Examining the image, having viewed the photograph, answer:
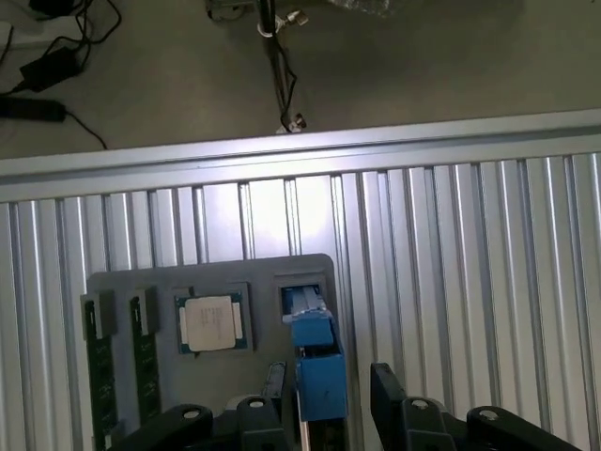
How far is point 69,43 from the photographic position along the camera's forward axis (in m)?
1.145

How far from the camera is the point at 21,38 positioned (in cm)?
114.4

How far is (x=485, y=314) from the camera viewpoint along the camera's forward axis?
1.011 feet

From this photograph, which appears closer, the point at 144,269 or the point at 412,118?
the point at 144,269

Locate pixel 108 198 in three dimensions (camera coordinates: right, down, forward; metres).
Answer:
(-0.164, -0.027, 0.315)

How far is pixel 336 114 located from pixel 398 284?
3.004 ft

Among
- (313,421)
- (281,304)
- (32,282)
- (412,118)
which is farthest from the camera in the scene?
(412,118)

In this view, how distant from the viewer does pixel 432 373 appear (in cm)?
30.6

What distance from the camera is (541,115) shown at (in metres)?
0.311

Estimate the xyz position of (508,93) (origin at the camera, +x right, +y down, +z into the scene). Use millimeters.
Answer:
(649, -424, 1137)

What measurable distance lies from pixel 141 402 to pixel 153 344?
0.043 metres

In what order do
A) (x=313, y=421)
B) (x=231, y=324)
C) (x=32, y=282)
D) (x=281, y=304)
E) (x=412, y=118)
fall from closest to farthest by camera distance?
(x=313, y=421), (x=281, y=304), (x=231, y=324), (x=32, y=282), (x=412, y=118)

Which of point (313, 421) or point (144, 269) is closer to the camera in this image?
point (313, 421)

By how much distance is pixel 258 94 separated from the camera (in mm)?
1157

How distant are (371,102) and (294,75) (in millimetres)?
252

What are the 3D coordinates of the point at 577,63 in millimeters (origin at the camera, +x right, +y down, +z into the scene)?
(867, -519, 1140)

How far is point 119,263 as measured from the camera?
0.310 meters

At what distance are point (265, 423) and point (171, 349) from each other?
24.1 centimetres

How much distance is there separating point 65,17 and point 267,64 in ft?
2.107

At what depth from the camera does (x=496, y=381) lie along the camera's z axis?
30.6 centimetres

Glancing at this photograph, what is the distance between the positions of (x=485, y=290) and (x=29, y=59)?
1.441m

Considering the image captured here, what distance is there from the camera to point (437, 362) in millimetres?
306

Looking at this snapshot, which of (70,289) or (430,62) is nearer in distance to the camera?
(70,289)
